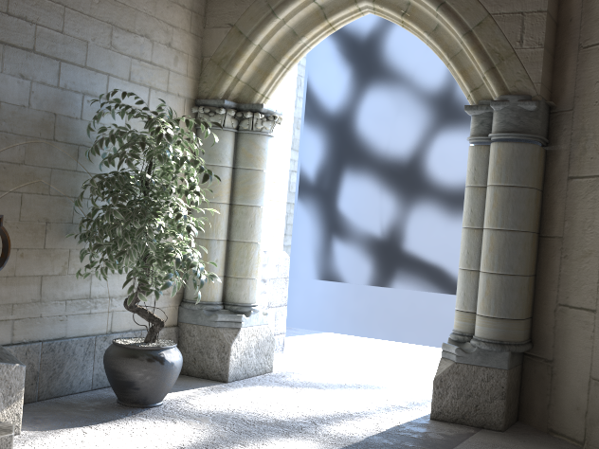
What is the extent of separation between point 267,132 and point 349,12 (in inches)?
35.1

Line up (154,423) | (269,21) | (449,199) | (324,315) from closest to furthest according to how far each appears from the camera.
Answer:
(154,423) → (269,21) → (449,199) → (324,315)

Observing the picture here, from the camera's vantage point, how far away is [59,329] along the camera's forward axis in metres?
4.34

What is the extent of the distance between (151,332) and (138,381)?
0.27 metres

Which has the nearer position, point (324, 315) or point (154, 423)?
point (154, 423)

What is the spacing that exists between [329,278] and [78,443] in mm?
3639

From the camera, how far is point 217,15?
5.29 meters

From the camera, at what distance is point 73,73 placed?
14.2 feet

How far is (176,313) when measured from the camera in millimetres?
5274

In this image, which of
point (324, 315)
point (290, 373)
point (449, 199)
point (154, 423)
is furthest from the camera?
point (324, 315)

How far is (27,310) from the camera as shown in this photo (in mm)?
4140

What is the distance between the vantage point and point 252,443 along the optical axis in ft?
12.2

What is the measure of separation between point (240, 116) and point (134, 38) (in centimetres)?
87

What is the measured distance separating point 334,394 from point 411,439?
3.36 ft

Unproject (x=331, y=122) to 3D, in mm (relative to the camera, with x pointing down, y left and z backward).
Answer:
(-843, -263, -6967)

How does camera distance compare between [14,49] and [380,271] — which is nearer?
[14,49]

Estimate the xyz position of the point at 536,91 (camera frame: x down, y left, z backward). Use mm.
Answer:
(-693, -1237, -4378)

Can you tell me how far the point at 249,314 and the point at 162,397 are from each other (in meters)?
1.10

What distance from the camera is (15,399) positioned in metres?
3.54

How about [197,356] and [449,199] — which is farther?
[449,199]

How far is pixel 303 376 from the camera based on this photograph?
555 centimetres

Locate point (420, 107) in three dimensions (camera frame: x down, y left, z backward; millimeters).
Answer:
(-921, -952, -6623)

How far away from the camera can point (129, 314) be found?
485 centimetres
